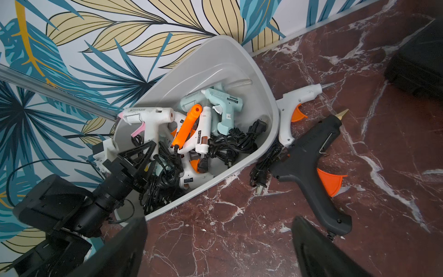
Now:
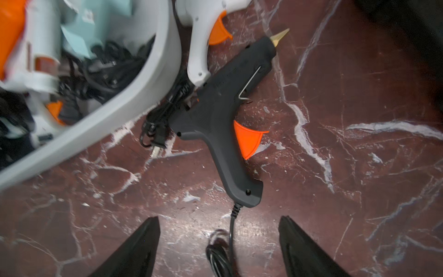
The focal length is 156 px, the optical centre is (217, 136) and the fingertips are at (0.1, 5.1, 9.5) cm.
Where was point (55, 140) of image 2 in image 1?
[205, 182]
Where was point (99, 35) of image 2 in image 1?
[232, 124]
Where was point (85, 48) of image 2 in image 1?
[227, 130]
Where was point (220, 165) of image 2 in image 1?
[311, 199]
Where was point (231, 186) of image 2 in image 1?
[323, 215]
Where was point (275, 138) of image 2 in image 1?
[353, 182]
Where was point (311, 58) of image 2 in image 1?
[371, 124]
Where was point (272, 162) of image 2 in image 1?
[355, 201]
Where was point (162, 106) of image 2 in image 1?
[263, 160]
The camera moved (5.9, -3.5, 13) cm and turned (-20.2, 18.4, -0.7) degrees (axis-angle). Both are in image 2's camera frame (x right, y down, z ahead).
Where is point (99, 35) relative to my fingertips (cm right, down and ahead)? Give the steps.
Same point in image 1: (232, 124)
Lens distortion: small
With the camera's turn undone = (232, 124) rotated by (20.2, -18.4, 0.7) degrees = (180, 63)
Shift in x = 180 - 99 = 81 px
Pixels from centre = 180 - 217 = -37 px
Depth = (focal length · move right - pixels from centre · move ahead) / shift = (156 · 5.9 - (-37) · 13) / 81 = (920.4 - (-481)) / 81 = 1401.4 / 81 = 17.3 cm
Right of the camera ≈ -13.1 cm
Down from the camera ≈ -10.4 cm
Offset = (right, down, depth) - fingertips = (-13.1, -10.4, 17.3) - (0.1, 5.1, 9.5) = (-13.2, -15.5, 7.8) cm
Between the fingers? no
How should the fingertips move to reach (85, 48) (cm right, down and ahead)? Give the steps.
Same point in image 1: (227, 130)
Lens distortion: small
With the camera's turn undone = (227, 130) rotated by (20.2, -18.4, 0.7) degrees = (175, 70)
Shift in x = 175 - 85 = 90 px
Pixels from centre = 175 - 217 = -42 px
Depth = (focal length · move right - pixels from centre · move ahead) / shift = (156 · 5.9 - (-42) · 13) / 90 = (920.4 - (-546)) / 90 = 1466.4 / 90 = 16.3 cm
Right of the camera ≈ -13.8 cm
Down from the camera ≈ -8.6 cm
Offset = (right, down, depth) - fingertips = (-13.8, -8.6, 16.3) - (0.1, 5.1, 9.5) = (-13.9, -13.7, 6.8) cm
Between the fingers? no
